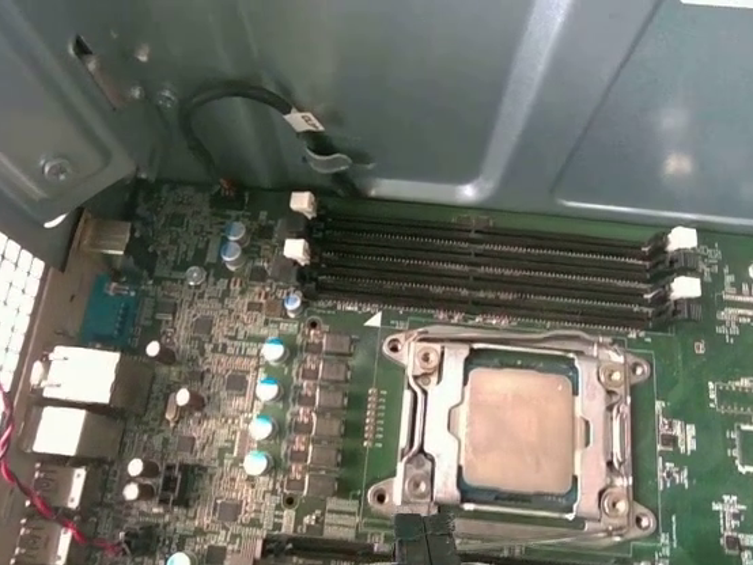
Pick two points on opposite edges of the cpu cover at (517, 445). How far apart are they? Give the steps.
Physical size ≈ 6.6 cm
Opposite edges: (511, 513), (529, 333)
Size in pixels = sqrt((529 - 511)^2 + (513 - 333)^2) = 181 px
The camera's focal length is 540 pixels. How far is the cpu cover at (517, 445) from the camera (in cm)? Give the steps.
Distance = focal length * physical size / size in pixels = 540 * 6.6 / 181 = 19.7 cm
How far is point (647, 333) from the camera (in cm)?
21.1
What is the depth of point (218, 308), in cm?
21.1
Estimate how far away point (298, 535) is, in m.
0.187
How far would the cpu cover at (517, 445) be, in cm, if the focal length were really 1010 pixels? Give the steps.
Distance = focal length * physical size / size in pixels = 1010 * 6.6 / 181 = 36.8 cm
